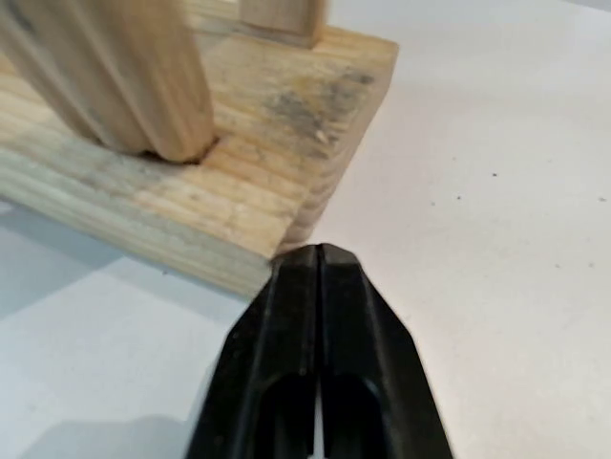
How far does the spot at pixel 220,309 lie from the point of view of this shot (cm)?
The spot at pixel 220,309 appears at a camera distance of 9.1cm.
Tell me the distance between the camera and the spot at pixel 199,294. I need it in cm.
Measured from the camera, the spot at pixel 199,294 is 9.4cm away.
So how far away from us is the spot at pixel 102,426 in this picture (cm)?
The estimated depth of the spot at pixel 102,426 from the camera is 7.2cm.
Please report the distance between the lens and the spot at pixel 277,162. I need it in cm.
From the lens, the spot at pixel 277,162 is about 9.6cm away.
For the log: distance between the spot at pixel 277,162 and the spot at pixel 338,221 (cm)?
Measured point to point, the spot at pixel 277,162 and the spot at pixel 338,221 are 2.9cm apart.
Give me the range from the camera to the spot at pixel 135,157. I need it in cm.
The distance from the camera to the spot at pixel 135,157 comes out to 9.4cm.
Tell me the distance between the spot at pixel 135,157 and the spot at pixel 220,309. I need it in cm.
The distance of the spot at pixel 135,157 from the spot at pixel 220,309 is about 5.6cm.
